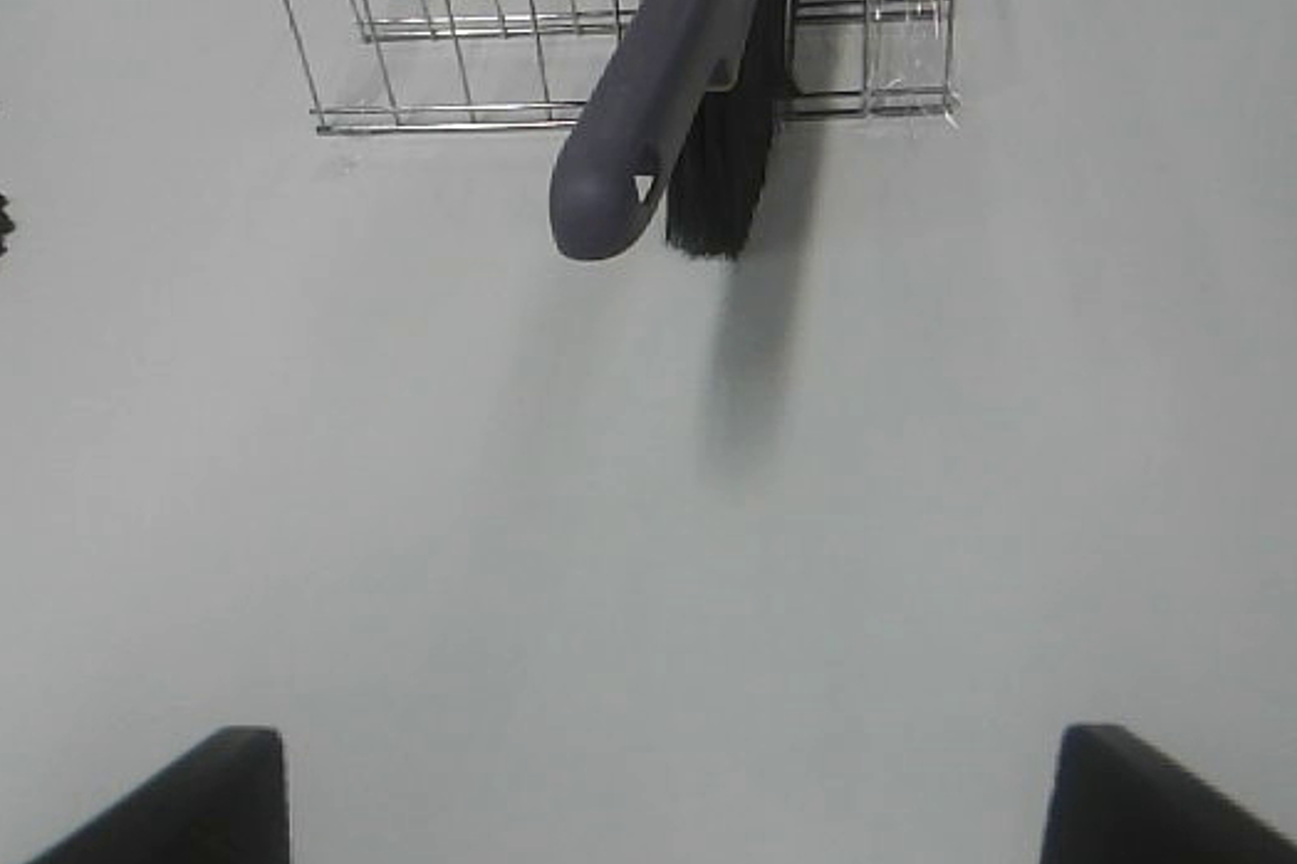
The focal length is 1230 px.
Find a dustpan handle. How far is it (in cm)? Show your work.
Location: (679, 50)
Endpoints: (610, 63), (693, 108)
Span in the image = sqrt((693 - 610)^2 + (108 - 63)^2) = 94 px
Real span: about 2.7 cm
Depth = focal length * real span / span in the image = 1230 * 2.7 / 94 = 35.3 cm
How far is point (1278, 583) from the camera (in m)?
0.393
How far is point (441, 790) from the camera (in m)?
0.370
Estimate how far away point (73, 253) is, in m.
0.543
